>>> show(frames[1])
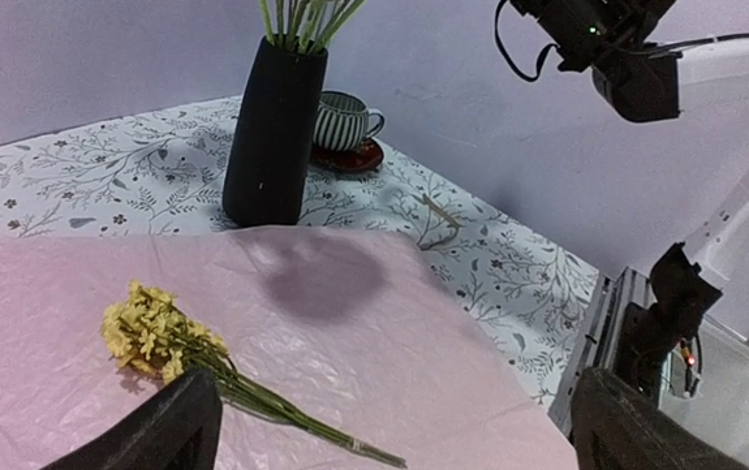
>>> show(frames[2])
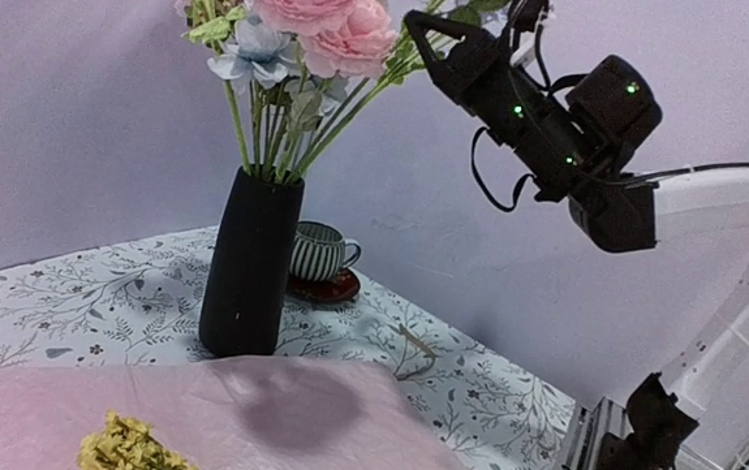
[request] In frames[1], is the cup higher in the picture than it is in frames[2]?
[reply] Yes
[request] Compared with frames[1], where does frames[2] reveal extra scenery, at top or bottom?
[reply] Top
